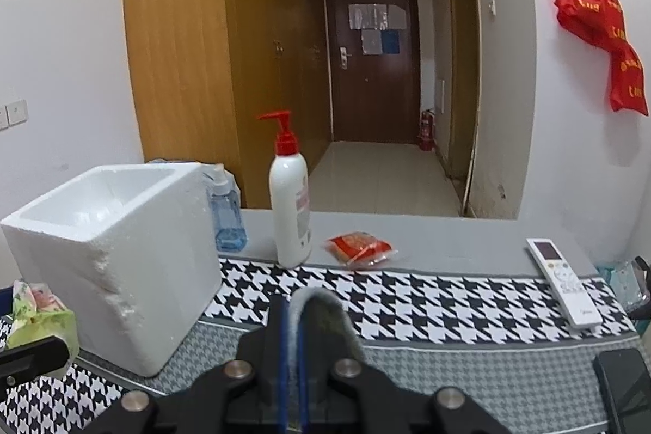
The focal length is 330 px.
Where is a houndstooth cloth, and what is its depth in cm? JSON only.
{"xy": [427, 309], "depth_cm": 34.1}
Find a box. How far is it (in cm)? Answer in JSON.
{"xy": [116, 249], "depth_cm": 23.2}
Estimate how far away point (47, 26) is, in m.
0.918
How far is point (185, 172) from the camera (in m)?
0.324
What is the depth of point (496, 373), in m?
0.245
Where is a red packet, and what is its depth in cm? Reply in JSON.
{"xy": [357, 249], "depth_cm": 42.4}
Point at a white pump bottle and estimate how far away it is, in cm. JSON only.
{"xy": [290, 205], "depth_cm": 39.9}
